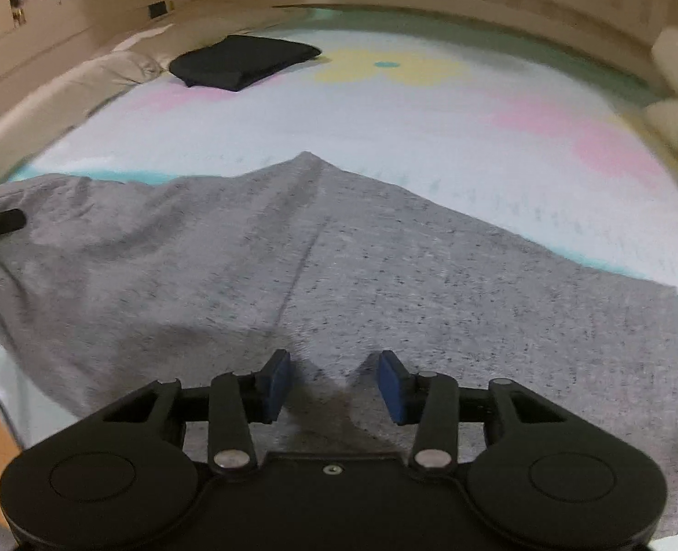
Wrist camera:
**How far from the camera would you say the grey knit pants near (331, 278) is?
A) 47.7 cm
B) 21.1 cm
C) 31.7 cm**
B

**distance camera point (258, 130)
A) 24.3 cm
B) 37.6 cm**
B

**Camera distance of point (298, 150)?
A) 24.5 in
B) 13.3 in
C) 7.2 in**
B

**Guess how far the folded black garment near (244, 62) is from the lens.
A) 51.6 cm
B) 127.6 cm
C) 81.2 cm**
A

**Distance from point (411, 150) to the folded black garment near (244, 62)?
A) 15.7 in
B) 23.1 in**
A

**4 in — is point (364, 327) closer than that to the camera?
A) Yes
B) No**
B

